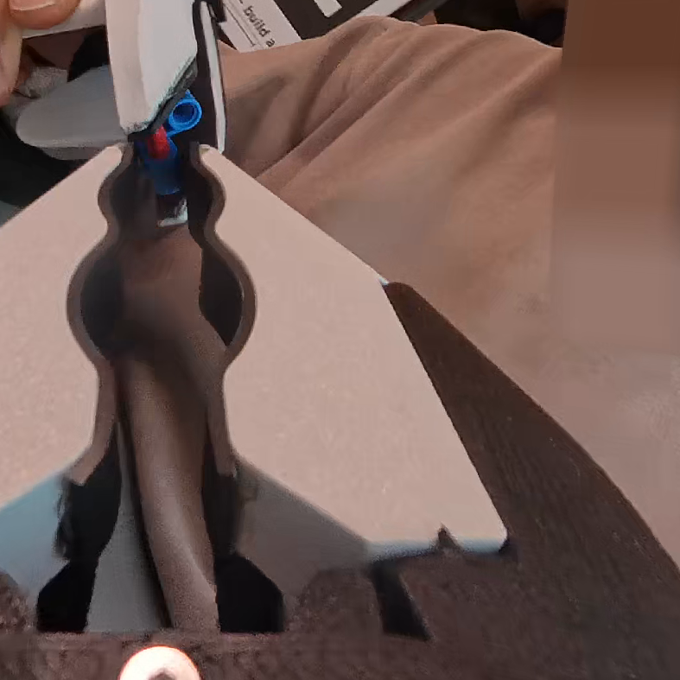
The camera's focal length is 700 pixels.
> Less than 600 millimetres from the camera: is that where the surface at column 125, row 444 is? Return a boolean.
true
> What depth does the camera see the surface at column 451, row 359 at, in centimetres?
Around 9.1 centimetres.
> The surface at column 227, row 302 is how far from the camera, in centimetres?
Somewhere near 10.1 centimetres.
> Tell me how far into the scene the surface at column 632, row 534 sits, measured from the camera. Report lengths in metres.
The surface at column 632, row 534 sits about 0.078 metres away.
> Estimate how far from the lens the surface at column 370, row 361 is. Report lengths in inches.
Looks like 3.5 inches.
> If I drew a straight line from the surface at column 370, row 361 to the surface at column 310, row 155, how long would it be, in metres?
Estimated: 0.330 metres.
